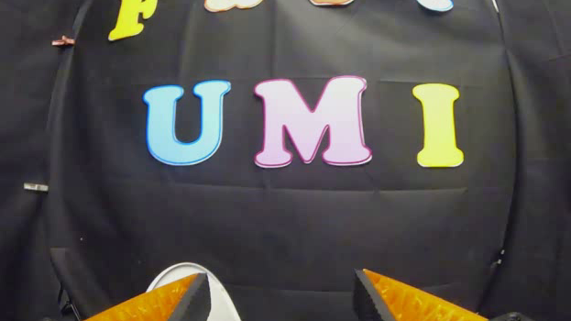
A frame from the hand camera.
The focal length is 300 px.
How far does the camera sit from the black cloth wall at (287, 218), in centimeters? Roughly 89.1 cm.
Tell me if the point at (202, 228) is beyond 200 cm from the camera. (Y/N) N.
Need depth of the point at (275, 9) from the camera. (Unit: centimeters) I'd say 100.5 cm.
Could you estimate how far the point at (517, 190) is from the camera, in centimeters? It's roughly 83.2 cm from the lens.
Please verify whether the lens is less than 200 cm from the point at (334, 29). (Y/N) Y.
